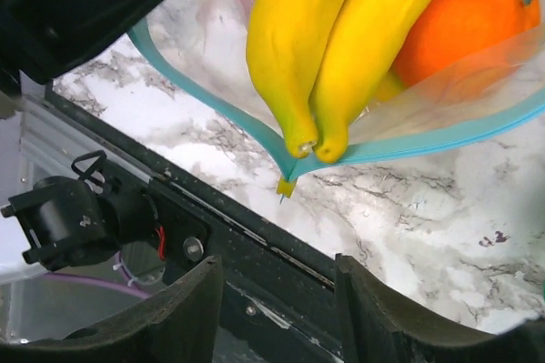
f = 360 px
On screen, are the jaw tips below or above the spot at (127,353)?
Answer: above
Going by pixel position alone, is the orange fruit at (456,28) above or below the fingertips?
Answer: above
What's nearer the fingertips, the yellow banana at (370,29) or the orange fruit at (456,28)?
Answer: the yellow banana
